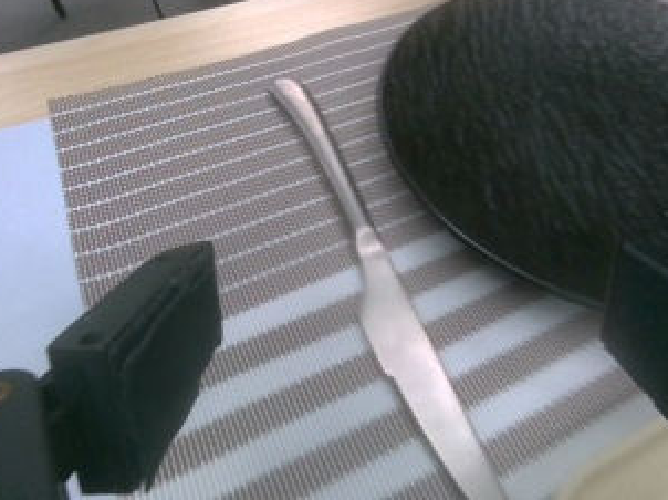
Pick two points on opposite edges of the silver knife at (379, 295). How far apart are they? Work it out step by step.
True span ~ 1.7 cm
Endpoints: (362, 304), (402, 285)
Span in the image = sqrt((402 - 362)**2 + (304 - 285)**2) = 44 px
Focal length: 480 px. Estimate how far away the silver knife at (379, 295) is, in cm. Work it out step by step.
Depth = focal length * true span / span in the image = 480 * 1.7 / 44 = 18.5 cm
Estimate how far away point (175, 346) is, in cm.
7.9
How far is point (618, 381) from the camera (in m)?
0.171
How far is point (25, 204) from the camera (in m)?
0.205
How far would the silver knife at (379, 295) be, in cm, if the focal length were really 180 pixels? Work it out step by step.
Depth = focal length * true span / span in the image = 180 * 1.7 / 44 = 7.0 cm
